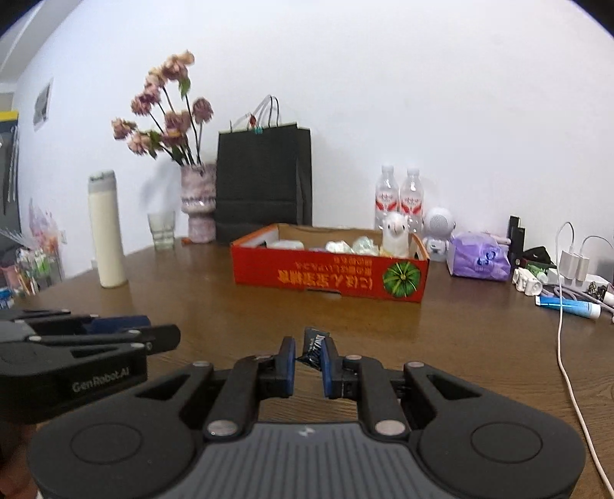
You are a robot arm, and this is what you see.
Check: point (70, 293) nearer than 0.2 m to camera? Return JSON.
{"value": false}
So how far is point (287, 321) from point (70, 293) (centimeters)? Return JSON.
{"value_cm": 45.5}
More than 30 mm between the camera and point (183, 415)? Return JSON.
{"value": true}
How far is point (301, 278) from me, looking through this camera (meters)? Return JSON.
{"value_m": 0.455}
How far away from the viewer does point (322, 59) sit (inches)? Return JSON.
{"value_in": 24.8}
